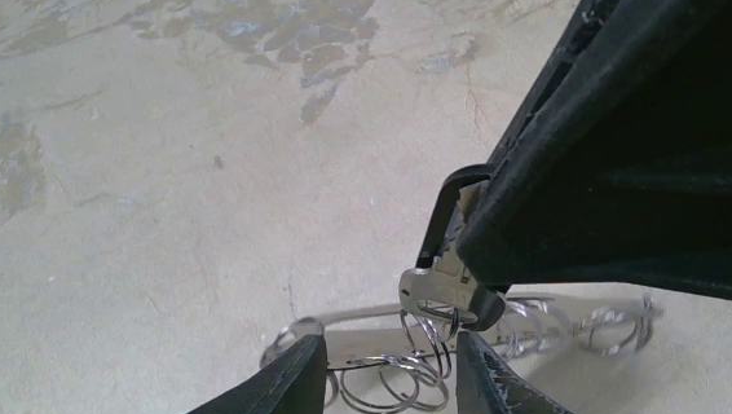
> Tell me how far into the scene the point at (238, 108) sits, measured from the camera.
Approx. 34.1 cm.
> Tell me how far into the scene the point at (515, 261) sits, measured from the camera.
Approx. 9.7 cm.
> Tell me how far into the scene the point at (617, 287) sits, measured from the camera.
Approx. 25.1 cm.
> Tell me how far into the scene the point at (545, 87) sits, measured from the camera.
Approx. 8.2 cm.
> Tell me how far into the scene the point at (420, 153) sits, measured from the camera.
Approx. 30.6 cm.
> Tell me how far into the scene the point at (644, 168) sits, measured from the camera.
Approx. 7.2 cm.
